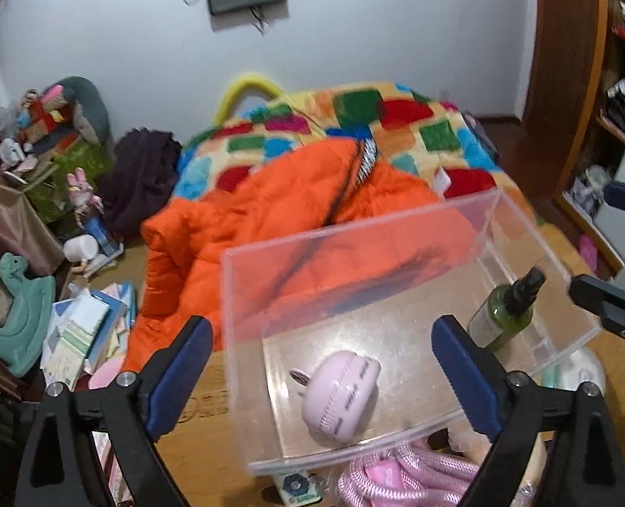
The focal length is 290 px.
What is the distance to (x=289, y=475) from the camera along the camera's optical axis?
163 mm

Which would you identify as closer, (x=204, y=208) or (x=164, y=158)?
(x=204, y=208)

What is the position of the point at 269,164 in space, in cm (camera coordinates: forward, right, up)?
(36.5, -5.7, 11.7)

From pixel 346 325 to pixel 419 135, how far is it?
0.62m

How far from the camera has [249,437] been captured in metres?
0.14

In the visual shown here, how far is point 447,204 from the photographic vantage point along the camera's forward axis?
22.6cm

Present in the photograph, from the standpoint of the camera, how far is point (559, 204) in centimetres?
118.8

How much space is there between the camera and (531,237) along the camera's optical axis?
0.19m

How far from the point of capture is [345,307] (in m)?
0.26

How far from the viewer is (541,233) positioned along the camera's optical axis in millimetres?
289

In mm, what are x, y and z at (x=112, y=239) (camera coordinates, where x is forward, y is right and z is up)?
(825, -694, 38)

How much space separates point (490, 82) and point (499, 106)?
0.914 ft

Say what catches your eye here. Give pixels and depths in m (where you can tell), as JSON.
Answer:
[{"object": "orange jacket", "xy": [286, 218], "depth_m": 0.313}, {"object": "clear plastic box", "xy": [488, 218]}, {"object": "colourful blanket", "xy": [370, 124], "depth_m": 0.778}, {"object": "wooden desk", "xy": [201, 401], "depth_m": 0.216}, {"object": "pouch", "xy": [341, 396]}, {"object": "upright green spray bottle", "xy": [509, 312], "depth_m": 0.170}]

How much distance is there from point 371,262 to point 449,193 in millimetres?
421

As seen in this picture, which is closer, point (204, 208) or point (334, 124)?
point (204, 208)

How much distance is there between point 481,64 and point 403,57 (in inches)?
27.25

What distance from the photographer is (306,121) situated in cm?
84.7
